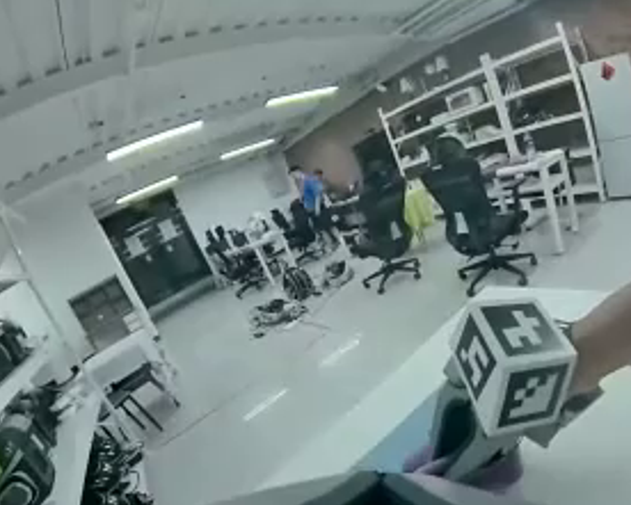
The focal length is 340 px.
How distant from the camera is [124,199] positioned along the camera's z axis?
559.8 cm

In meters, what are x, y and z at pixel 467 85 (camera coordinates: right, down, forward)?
(1.927, -2.288, 4.175)

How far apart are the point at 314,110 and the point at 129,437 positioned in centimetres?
566.5

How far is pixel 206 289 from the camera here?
20.299ft

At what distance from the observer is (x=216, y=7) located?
8.946 ft

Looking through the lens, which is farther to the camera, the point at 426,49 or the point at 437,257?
the point at 426,49

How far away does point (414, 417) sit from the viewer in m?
0.436

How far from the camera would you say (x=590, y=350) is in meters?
0.212

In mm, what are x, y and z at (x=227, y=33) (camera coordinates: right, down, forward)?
(-872, -2087, 3106)

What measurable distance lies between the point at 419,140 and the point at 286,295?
3.013 metres

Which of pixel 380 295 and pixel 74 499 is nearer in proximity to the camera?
pixel 74 499

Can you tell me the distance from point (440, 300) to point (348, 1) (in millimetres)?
3192

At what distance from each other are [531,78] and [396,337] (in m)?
3.699

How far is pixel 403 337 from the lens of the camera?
2316 mm

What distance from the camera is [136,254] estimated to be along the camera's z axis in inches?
226.76

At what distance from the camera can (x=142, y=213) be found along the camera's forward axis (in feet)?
19.132

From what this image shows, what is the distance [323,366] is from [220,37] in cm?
308.1

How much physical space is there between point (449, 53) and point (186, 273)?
5.486 metres

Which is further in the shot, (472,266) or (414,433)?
(472,266)

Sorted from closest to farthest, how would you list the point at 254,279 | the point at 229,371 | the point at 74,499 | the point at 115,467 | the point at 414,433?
1. the point at 414,433
2. the point at 74,499
3. the point at 115,467
4. the point at 229,371
5. the point at 254,279

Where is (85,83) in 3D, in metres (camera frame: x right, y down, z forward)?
(-1.873, -1.402, 2.540)

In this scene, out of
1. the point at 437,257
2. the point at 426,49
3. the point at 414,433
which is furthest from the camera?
the point at 426,49

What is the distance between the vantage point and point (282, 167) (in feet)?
20.847
